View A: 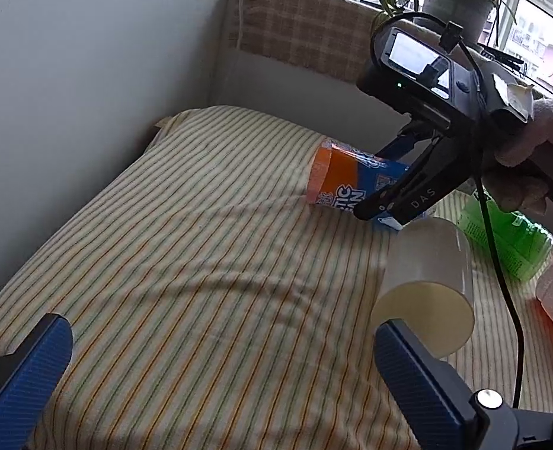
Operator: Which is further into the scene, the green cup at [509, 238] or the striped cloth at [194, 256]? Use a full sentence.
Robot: Seen from the camera, of the green cup at [509, 238] and the striped cloth at [194, 256] the further one is the green cup.
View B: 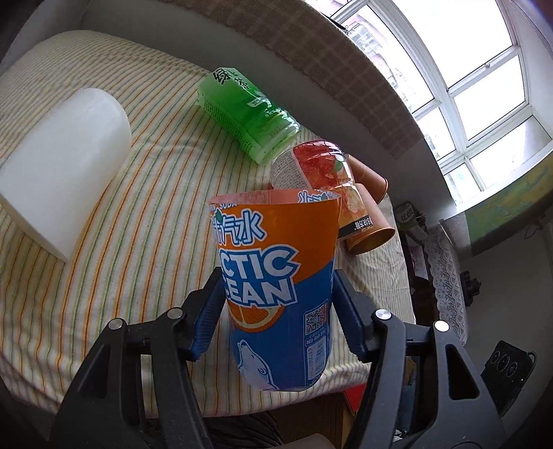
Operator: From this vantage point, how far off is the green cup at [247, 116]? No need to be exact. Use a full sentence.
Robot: In this image, the depth of the green cup at [247, 116] is roughly 0.20 m.
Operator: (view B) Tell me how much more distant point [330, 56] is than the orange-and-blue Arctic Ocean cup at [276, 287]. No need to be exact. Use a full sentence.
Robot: Relative to the camera, point [330, 56] is deeper than the orange-and-blue Arctic Ocean cup at [276, 287] by 0.25 m.
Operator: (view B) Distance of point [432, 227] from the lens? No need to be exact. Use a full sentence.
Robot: The camera sees point [432, 227] at a depth of 0.98 m.
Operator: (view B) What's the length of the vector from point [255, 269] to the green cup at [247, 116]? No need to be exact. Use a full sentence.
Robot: The segment joining point [255, 269] and the green cup at [247, 116] has a length of 0.17 m.
